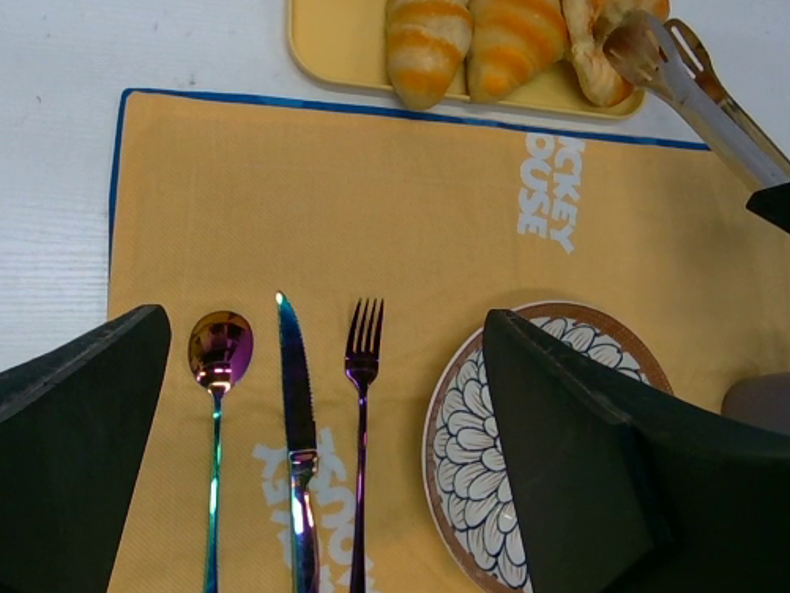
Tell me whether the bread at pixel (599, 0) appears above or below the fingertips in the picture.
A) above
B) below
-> A
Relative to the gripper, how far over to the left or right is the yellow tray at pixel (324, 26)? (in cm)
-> 1.4cm to the left
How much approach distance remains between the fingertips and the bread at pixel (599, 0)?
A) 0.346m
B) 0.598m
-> A
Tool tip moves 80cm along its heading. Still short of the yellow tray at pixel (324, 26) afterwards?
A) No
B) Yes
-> A
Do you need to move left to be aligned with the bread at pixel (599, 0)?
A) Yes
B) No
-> B
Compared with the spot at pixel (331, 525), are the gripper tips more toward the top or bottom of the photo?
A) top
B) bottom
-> A
